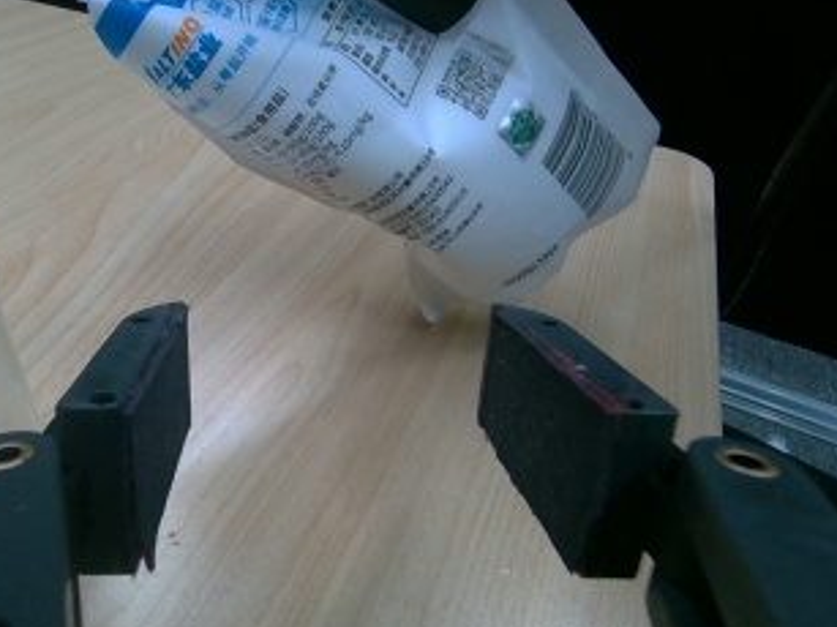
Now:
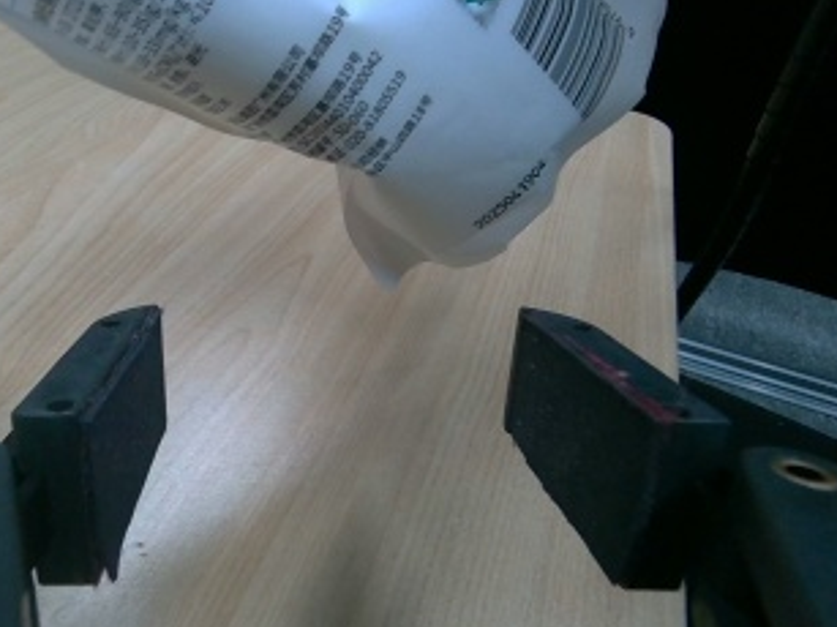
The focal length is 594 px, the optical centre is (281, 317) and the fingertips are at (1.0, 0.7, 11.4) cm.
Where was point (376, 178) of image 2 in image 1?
[439, 254]
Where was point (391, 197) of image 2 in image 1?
[448, 266]
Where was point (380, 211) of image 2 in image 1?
[438, 273]
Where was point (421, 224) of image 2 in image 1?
[466, 282]
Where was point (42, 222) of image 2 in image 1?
[95, 241]
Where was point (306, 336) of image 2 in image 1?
[357, 373]
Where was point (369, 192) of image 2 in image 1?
[432, 260]
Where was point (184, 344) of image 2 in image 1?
[240, 375]
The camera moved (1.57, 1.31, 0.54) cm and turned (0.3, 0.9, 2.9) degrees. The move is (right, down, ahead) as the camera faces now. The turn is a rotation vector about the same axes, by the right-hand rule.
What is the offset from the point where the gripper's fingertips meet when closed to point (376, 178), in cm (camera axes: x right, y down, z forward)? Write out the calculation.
In image 1: (439, 254)
Lens distortion: small
Corrected for the turn = (439, 254) rotated by (-0.3, -0.9, -2.9) degrees = (426, 250)
Parallax in y = 250 − 178 = 72 px
Pixels from centre = 250 − 317 = -67 px
Depth = (focal length × move down − pixels from centre × move ahead) / parallax = (594 × 1.31 − (-67) × 0.54) / 72 = (778.14 − (-36.18)) / 72 = 814.32 / 72 = 11.3 cm
Right of the camera = (x − centre x) × depth / focal length = (376 − 281) × 11.3 / 594 = 1.8 cm
Down from the camera = (y − centre y) × depth / focal length = (178 − 317) × 11.3 / 594 = -2.6 cm
From the fingertips = (right, down, depth) − fingertips = (1.8, -2.6, 11.3) − (1.0, 0.7, 11.4) = (0.8, -3.3, -0.1) cm
Would the fingertips close on that exact spot? no
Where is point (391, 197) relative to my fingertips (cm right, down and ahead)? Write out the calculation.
In image 1: (448, 266)
Lens distortion: small
Corrected for the turn = (448, 266) rotated by (-0.3, -0.9, -2.9) degrees = (435, 261)
Parallax in y = 261 − 197 = 64 px
Pixels from centre = 261 − 317 = -56 px
Depth = (focal length × move down − pixels from centre × move ahead) / parallax = (594 × 1.31 − (-56) × 0.54) / 64 = (778.14 − (-30.24)) / 64 = 808.38 / 64 = 12.6 cm
Right of the camera = (x − centre x) × depth / focal length = (391 − 281) × 12.6 / 594 = 2.3 cm
Down from the camera = (y − centre y) × depth / focal length = (197 − 317) × 12.6 / 594 = -2.5 cm
From the fingertips = (right, down, depth) − fingertips = (2.3, -2.5, 12.6) − (1.0, 0.7, 11.4) = (1.3, -3.2, 1.2) cm
Would the fingertips close on that exact spot? no
